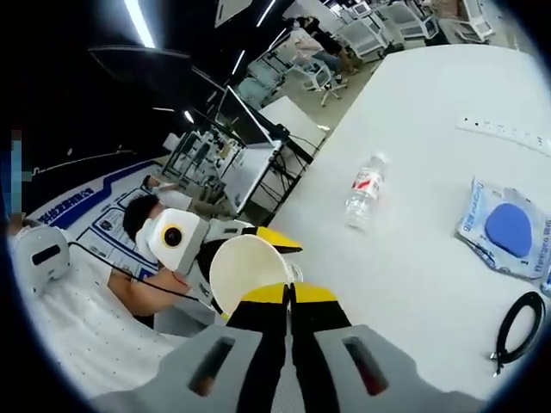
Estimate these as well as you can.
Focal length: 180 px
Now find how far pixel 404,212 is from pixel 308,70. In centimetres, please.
323.0 centimeters
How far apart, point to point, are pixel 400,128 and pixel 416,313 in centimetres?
43.9 centimeters
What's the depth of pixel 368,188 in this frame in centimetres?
33.6 centimeters
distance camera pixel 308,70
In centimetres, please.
255.6 centimeters
